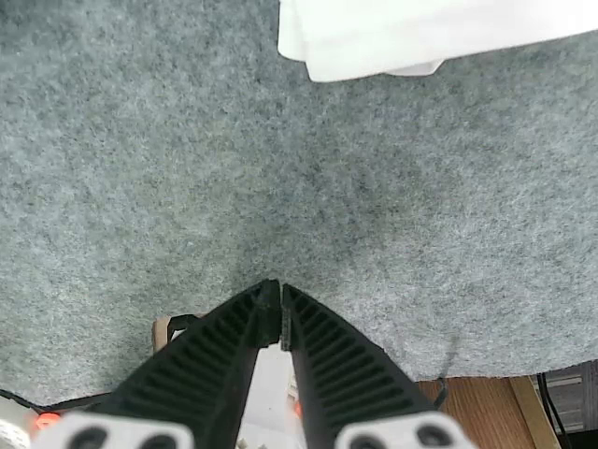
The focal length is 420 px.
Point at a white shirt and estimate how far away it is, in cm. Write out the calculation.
Position in the image: (420, 32)
Edge pixels: (277, 41), (541, 41)
Size in the image = 541 - 277 = 264 px
True size ≈ 8.4 cm
Depth = focal length * true size / size in the image = 420 * 8.4 / 264 = 13.4 cm
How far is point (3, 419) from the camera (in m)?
0.282
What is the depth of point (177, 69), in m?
0.165
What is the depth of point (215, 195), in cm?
19.3
